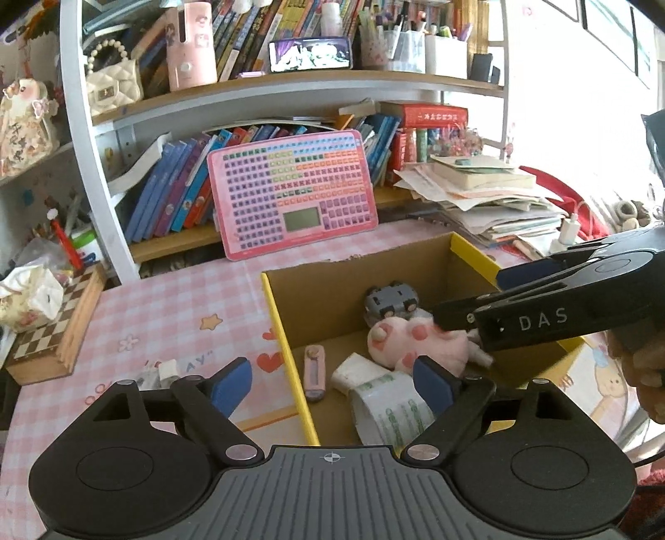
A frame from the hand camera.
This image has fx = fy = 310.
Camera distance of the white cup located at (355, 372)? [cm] About 31.1 centimetres
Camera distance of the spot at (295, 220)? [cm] About 58.6 centimetres
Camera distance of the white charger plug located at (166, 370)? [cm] About 32.0 centimetres
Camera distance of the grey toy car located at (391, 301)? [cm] About 34.6 centimetres
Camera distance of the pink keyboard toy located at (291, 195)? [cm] About 57.6 centimetres
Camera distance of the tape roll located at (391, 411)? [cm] About 21.2 centimetres
